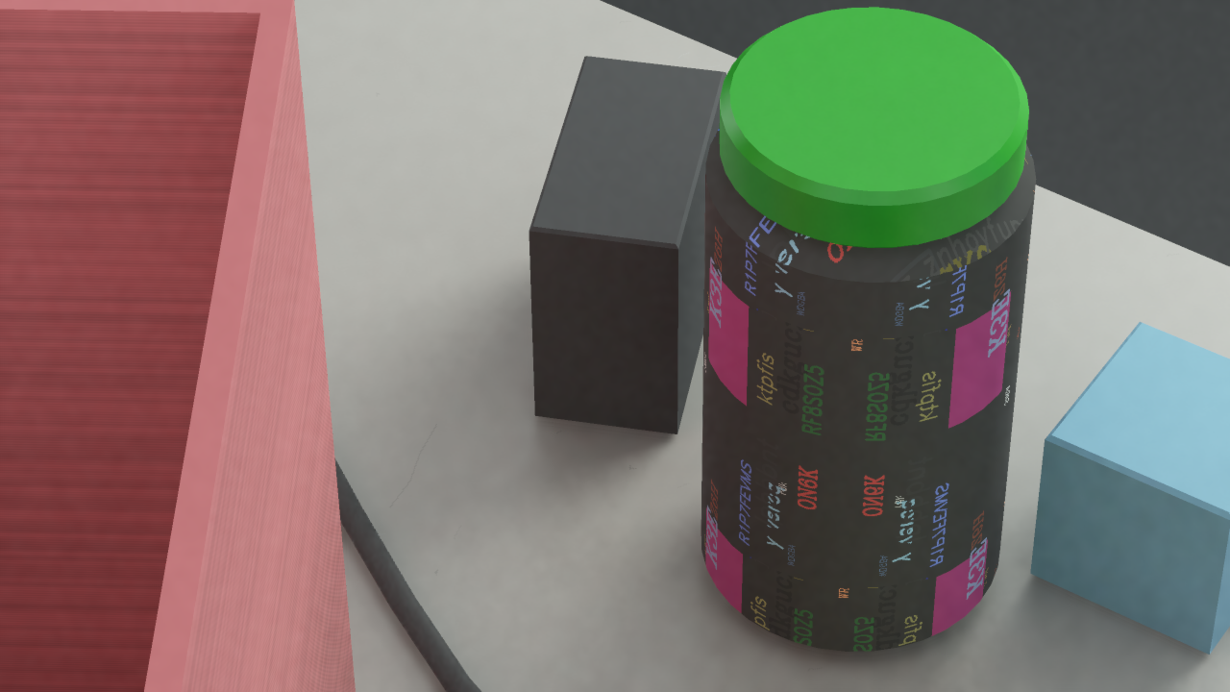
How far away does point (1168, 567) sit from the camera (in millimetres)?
779

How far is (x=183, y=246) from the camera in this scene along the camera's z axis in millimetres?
642

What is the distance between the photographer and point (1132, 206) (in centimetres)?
182.9

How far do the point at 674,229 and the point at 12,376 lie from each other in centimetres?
19.0

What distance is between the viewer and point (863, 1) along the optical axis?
195.5cm

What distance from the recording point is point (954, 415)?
74.0cm

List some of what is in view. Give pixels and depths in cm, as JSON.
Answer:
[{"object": "jar", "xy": [862, 325], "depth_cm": 71.5}]

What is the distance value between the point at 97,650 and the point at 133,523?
0.039m

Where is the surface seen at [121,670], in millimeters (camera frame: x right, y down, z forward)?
(-101, 66, 723)

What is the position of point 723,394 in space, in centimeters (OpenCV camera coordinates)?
(2.3, 1.0, 75.4)

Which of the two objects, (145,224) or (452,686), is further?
(452,686)

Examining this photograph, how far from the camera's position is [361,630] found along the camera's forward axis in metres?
0.797

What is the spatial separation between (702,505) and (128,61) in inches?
8.89

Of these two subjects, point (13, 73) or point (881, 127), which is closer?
point (13, 73)

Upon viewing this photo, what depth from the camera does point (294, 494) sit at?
622 mm

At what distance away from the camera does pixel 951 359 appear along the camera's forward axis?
0.727 m

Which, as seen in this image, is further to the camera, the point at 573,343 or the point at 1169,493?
the point at 573,343

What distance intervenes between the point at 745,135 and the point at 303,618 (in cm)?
14.2
